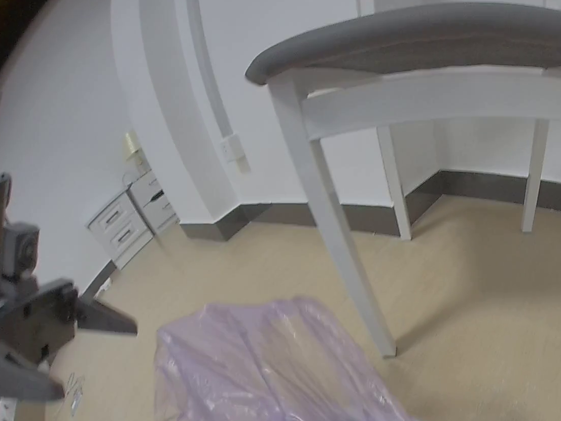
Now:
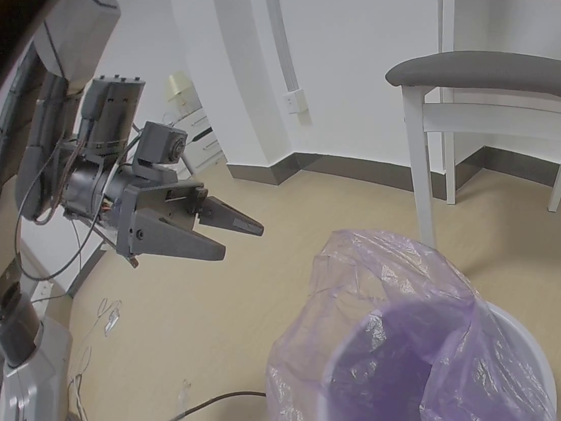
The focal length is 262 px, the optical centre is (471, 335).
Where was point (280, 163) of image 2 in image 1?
[226, 217]
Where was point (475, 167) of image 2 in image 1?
[432, 196]
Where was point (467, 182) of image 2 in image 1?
[424, 213]
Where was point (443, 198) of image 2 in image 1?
[396, 235]
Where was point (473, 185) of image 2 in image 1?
[431, 216]
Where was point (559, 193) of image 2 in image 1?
[531, 211]
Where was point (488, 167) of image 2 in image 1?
[447, 193]
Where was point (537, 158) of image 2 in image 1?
[502, 174]
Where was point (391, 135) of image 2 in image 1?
[330, 170]
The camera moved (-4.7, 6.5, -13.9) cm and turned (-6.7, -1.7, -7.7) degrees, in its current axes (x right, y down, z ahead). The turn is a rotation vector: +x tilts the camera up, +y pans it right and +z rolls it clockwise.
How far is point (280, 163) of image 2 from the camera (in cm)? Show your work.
Same point in image 1: (226, 217)
Lens distortion: too large to triangulate
Estimated depth ≈ 85.2 cm
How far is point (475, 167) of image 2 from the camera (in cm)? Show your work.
Same point in image 1: (432, 196)
Lens distortion: too large to triangulate
Estimated depth ≈ 86.7 cm
